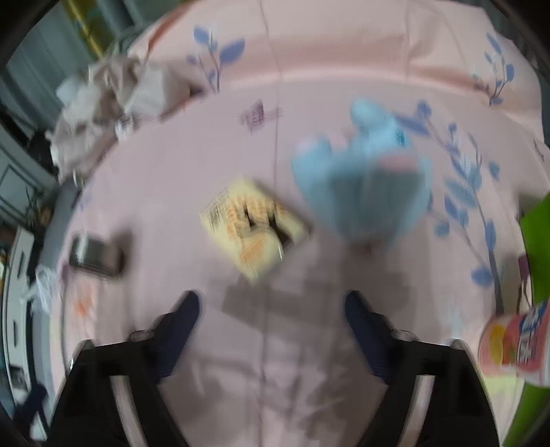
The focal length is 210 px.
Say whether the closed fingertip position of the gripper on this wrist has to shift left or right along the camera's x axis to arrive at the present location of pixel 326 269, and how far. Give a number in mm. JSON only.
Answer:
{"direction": "right", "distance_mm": 37}

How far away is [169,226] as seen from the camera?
7.66 inches

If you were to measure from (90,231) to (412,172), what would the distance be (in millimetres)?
364

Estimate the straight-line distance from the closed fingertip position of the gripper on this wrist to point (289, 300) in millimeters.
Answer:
21

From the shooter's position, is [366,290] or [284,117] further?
[284,117]

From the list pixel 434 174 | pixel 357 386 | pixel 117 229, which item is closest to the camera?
pixel 357 386

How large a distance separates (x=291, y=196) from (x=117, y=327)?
0.22 meters

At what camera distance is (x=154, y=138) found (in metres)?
0.28

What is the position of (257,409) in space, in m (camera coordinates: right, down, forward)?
(-0.011, 0.124, 0.113)

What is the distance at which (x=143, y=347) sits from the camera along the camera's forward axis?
6.2 centimetres

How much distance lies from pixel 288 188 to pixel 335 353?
0.450 feet

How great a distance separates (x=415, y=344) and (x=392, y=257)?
0.09 meters

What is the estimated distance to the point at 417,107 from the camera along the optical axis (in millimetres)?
199

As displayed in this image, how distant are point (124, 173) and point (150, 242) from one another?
0.16 m

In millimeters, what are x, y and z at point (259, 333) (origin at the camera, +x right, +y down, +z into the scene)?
(-10, 69, 139)

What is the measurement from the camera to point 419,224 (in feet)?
0.47

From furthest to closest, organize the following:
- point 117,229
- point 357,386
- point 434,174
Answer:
point 117,229 → point 434,174 → point 357,386

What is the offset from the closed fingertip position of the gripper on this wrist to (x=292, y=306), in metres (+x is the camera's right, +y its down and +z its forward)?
(0.012, 0.013, 0.013)

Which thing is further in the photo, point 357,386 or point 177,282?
point 177,282

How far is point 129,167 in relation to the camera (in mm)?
259

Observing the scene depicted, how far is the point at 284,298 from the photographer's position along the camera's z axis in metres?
0.15

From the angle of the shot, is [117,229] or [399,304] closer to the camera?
[399,304]

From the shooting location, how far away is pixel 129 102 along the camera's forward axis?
279 millimetres

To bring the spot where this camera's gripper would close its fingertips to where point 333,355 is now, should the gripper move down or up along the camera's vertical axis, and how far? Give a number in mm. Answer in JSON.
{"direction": "down", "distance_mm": 44}

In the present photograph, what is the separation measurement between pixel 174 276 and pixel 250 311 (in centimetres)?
7.8

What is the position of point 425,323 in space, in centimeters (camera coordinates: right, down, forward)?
(10.9, 6.3, 11.3)

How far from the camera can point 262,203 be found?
0.499ft
